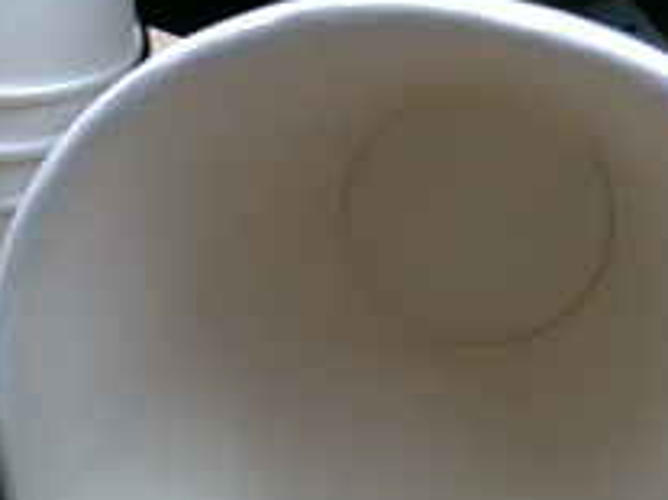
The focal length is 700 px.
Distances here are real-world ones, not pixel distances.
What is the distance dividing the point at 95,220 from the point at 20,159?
0.316ft

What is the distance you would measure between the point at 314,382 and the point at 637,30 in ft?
0.379

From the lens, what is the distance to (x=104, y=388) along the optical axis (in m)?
0.080

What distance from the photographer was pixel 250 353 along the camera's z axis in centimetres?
9.8

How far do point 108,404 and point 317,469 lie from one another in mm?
33

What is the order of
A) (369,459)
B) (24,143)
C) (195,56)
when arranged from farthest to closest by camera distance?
1. (24,143)
2. (369,459)
3. (195,56)

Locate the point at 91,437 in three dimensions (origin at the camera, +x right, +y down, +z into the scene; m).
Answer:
(-0.028, 0.022, 0.079)

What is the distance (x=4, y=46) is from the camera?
140 mm

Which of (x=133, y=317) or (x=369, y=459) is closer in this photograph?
(x=133, y=317)

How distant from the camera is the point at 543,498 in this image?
0.094m

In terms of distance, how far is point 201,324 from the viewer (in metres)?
0.091

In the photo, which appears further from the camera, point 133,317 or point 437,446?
point 437,446

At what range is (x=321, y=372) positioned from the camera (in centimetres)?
11.2

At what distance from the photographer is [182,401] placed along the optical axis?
89 mm

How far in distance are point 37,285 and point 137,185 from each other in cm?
1.4

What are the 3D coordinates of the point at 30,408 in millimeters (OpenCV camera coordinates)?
(-32, 17, 73)

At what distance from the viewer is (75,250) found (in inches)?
2.76

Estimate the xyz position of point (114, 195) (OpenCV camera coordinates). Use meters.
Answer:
(-0.022, -0.005, 0.069)

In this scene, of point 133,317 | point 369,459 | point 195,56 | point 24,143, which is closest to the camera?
point 195,56

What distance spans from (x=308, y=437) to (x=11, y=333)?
48 mm

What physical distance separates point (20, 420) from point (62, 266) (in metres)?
0.018

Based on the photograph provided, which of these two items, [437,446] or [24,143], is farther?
[24,143]

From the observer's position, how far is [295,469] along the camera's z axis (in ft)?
0.319
